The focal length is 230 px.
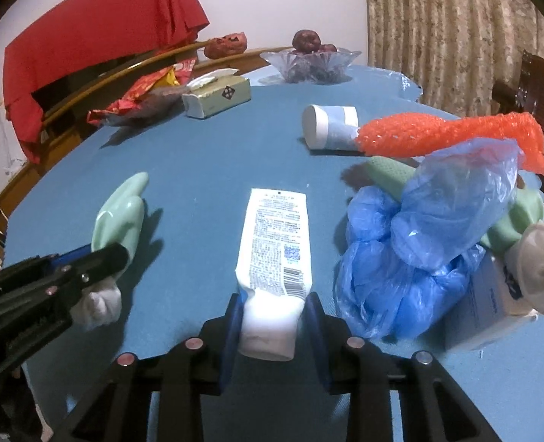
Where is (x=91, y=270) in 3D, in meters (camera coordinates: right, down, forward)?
(-0.104, 0.026, 0.102)

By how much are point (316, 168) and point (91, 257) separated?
204 millimetres

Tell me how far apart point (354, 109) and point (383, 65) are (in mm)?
2304

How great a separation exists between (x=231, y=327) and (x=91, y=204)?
30.5 centimetres

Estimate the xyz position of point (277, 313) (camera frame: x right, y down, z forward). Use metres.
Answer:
(0.003, 0.043, 0.104)

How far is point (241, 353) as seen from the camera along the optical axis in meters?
0.103

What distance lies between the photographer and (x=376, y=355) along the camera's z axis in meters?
0.064

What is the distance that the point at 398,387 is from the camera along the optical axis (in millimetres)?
57

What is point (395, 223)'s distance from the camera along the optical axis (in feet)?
0.337

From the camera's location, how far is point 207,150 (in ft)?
0.965

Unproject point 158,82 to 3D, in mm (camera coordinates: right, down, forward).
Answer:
(-268, -337, 437)

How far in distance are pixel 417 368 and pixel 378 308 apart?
4.2cm

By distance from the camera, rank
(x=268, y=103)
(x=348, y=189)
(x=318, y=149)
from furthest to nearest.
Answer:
1. (x=268, y=103)
2. (x=318, y=149)
3. (x=348, y=189)

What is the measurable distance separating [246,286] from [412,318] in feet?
0.274

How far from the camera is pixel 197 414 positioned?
0.045m

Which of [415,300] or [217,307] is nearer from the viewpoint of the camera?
[415,300]

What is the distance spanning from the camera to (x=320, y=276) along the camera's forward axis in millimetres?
141

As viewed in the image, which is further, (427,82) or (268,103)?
(427,82)

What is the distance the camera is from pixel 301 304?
0.113 meters

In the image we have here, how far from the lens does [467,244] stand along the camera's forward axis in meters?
0.067

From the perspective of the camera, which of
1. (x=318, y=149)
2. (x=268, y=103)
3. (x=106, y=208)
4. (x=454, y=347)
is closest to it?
(x=454, y=347)

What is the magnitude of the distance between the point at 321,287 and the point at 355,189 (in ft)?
0.329

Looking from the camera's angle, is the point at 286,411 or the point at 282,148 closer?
the point at 286,411
